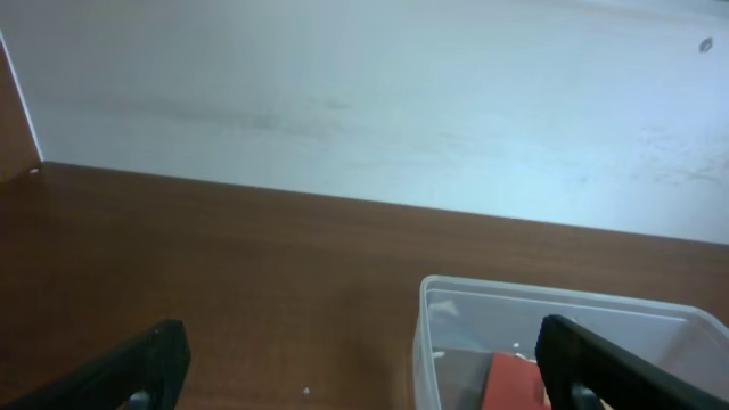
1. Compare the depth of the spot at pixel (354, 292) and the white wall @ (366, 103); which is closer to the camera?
the spot at pixel (354, 292)
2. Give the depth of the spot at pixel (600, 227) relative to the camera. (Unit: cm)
Its depth is about 71.4 centimeters.
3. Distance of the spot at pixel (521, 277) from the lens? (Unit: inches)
It's roughly 22.0 inches from the lens.
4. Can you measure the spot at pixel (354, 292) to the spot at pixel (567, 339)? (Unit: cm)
Best guess: 41.7 centimeters.
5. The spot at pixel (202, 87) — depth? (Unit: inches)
Estimated at 23.3 inches.
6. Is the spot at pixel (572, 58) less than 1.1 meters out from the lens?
Yes
